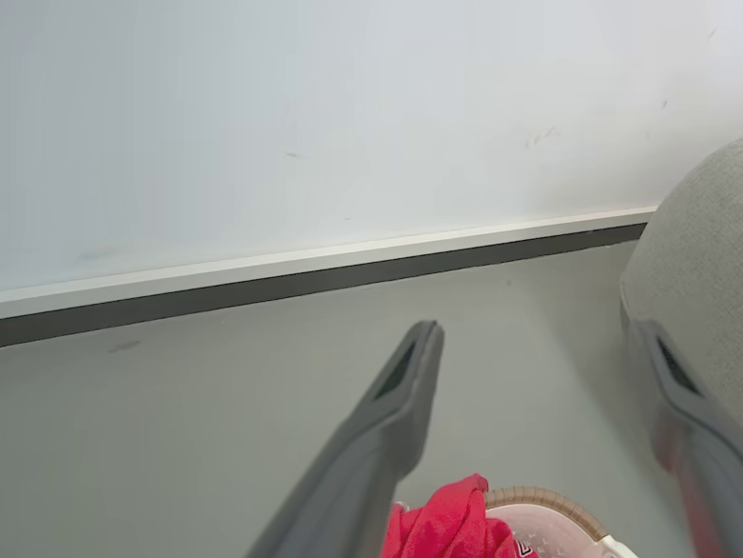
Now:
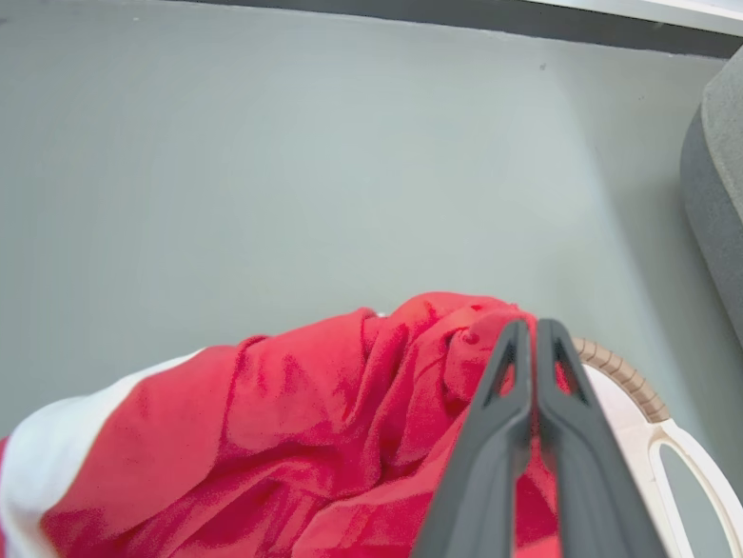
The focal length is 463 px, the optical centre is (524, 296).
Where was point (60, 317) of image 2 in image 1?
[184, 542]
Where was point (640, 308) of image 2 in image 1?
[620, 453]
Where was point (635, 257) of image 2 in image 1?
[608, 411]
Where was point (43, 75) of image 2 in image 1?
[168, 373]
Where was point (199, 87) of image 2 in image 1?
[270, 358]
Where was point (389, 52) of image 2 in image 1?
[396, 302]
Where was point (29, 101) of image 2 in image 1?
[160, 392]
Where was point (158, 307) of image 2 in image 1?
[250, 523]
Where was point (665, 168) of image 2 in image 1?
[620, 333]
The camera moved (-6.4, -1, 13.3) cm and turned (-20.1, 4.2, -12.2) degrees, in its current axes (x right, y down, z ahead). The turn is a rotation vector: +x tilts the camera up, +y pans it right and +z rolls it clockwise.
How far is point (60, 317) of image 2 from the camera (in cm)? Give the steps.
Match in image 1: (184, 542)
Lens distortion: too large to triangulate
Estimated depth ≈ 27.3 cm
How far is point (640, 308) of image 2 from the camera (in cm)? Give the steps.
Match in image 1: (620, 453)
Lens distortion: small
With the camera's turn undone = (620, 453) rotated by (20.1, -4.2, 12.2) degrees = (564, 297)
Shift in x = 564 − 640 = -76 px
Pixels from centre = 564 − 524 = 40 px
Depth = (focal length × move right − pixels from centre × move ahead) ÷ shift = (463 × (-6.4) − 40 × 13.3) ÷ (-76) = (-2963.2 − 532) ÷ (-76) = -3495.2 ÷ (-76) = 46.0 cm
